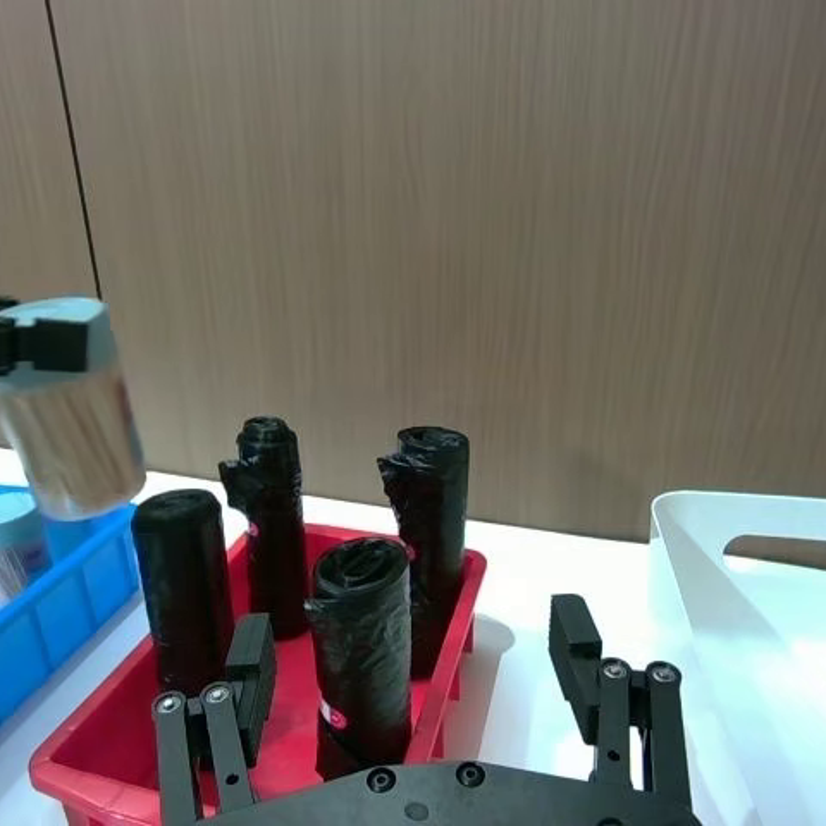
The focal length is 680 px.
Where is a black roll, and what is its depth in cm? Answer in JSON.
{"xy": [358, 610], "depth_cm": 28.0}
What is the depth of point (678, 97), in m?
0.479
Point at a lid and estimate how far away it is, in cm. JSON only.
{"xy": [4, 520], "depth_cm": 49.1}
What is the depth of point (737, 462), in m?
0.561
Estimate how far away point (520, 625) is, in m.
0.510
